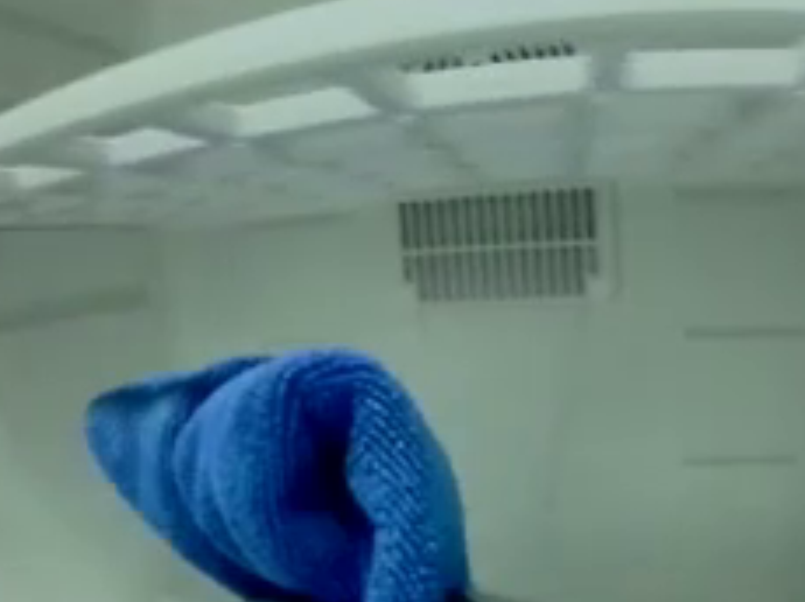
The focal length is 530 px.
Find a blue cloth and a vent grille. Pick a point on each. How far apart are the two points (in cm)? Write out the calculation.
Blue cloth: pixel (299, 477), depth: about 8.8 cm
Vent grille: pixel (470, 246), depth: about 23.8 cm
Gap across the image: about 8.0 cm
Depth gap = 23.8 - 8.8 = 15.0 cm
Total distance = sqrt(gap across the image^2 + depth gap^2) = sqrt(8.0^2 + 15.0^2) = 17.0 cm
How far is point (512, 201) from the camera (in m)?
0.229
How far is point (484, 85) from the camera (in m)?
0.084
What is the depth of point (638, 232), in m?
0.218
